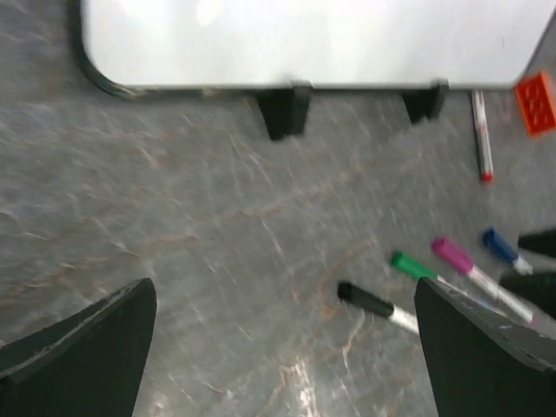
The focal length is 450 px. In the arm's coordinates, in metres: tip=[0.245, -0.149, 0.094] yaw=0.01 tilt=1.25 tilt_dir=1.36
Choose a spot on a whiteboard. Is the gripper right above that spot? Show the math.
Whiteboard: at (175, 34)
Spot straight below the gripper: (182, 316)
Error right in the image ≈ -0.030 m
Error up in the image ≈ 0.120 m
Image right, in the arm's axes = (cos(yaw), sin(yaw)) = (cos(0.01), sin(0.01)) = (1.000, 0.010)
Image up, in the arm's axes = (-sin(yaw), cos(yaw)) = (-0.010, 1.000)
Move = error right * image right + error up * image up = -0.030 * (1.000, 0.010) + 0.120 * (-0.010, 1.000) = (-0.031, 0.120) m
New position = tip + move = (0.245, -0.149) + (-0.031, 0.120) = (0.214, -0.029) m
Length of the move = sqrt((-0.031)^2 + 0.120^2) = 0.124 m
Lined up (within 0.02 m)? 0.124 >= 0.02, so no
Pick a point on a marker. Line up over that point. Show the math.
Marker: at (444, 246)
Spot straight below the gripper: (182, 316)
Error right in the image ≈ 0.205 m
Error up in the image ≈ 0.066 m
Image right, in the arm's axes = (cos(yaw), sin(yaw)) = (cos(0.01), sin(0.01)) = (1.000, 0.010)
Image up, in the arm's axes = (-sin(yaw), cos(yaw)) = (-0.010, 1.000)
Move = error right * image right + error up * image up = 0.205 * (1.000, 0.010) + 0.066 * (-0.010, 1.000) = (0.204, 0.068) m
New position = tip + move = (0.245, -0.149) + (0.204, 0.068) = (0.449, -0.081) m
Length of the move = sqrt(0.204^2 + 0.068^2) = 0.215 m
Lined up before moving (within 0.02 m)? 0.215 >= 0.02, so no
